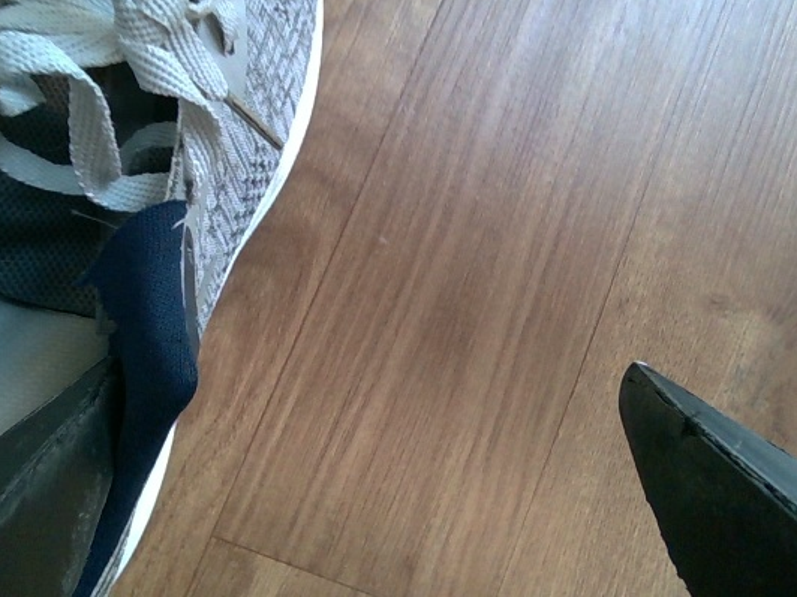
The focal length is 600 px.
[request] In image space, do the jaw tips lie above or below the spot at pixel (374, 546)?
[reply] Above.
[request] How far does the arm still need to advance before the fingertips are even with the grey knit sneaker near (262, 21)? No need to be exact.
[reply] Roughly 7 centimeters.
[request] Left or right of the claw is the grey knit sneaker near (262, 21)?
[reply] Left.
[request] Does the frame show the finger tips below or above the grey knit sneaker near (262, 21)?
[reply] Below.
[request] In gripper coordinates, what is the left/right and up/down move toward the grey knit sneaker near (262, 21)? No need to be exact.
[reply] 2 centimeters left; 4 centimeters up.
